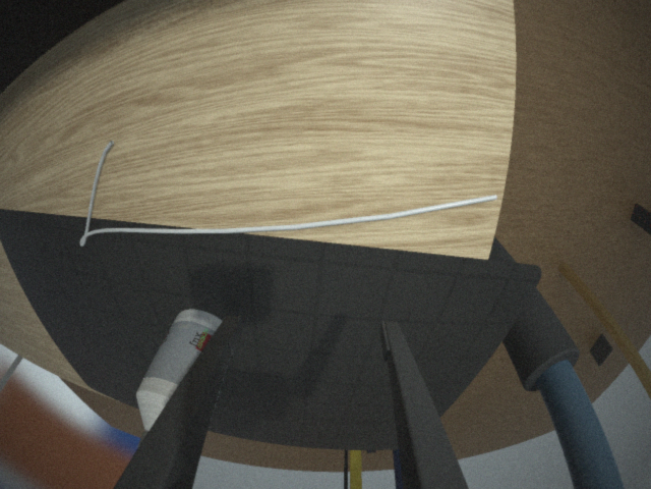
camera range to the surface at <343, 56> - 129 mm
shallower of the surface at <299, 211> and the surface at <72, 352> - the surface at <299, 211>
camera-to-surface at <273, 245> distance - 192 mm
